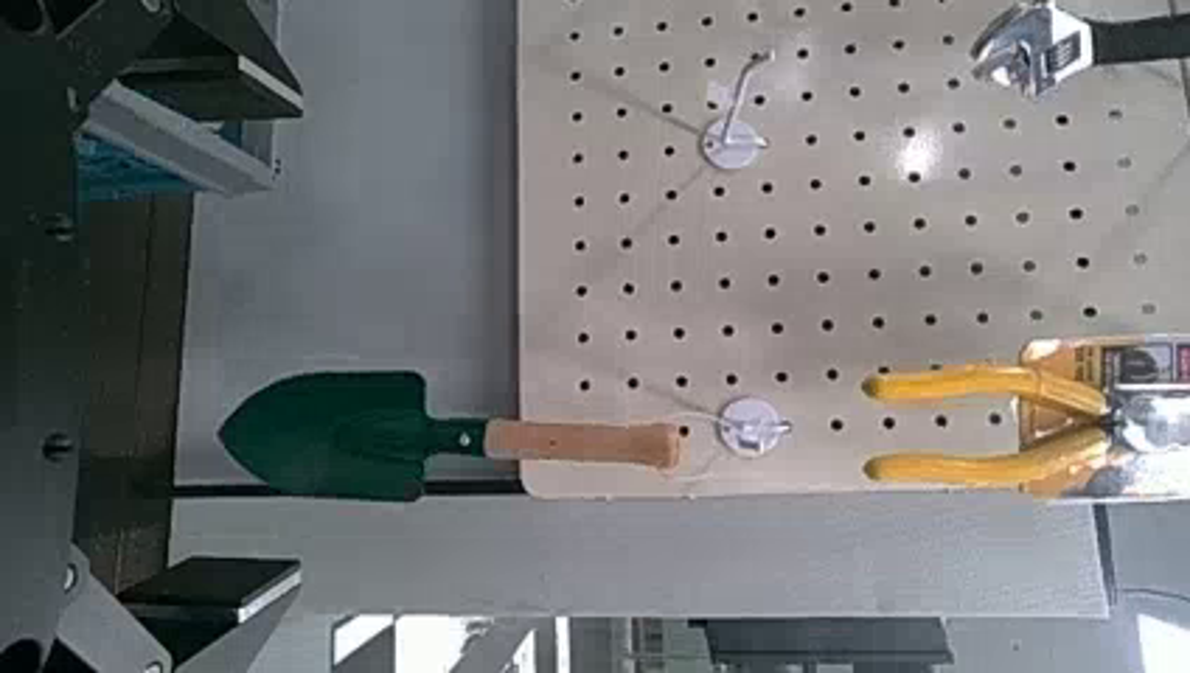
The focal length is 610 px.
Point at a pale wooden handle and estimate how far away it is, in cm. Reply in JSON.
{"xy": [638, 444], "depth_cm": 27.2}
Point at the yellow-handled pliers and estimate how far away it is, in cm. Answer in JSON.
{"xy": [1076, 447], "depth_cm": 25.3}
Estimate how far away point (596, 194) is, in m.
0.382
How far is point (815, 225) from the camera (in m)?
0.363
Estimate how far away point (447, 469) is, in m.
0.392
